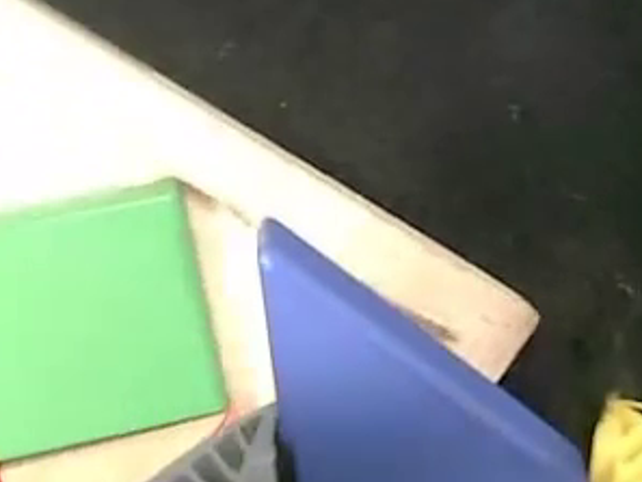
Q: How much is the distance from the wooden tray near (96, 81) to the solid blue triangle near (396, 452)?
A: approx. 6.5 cm
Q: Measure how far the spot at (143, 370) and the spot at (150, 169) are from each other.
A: approx. 3.0 cm
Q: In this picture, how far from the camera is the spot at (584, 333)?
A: approx. 16.2 cm
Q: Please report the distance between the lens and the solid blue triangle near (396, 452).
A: approx. 12.4 cm
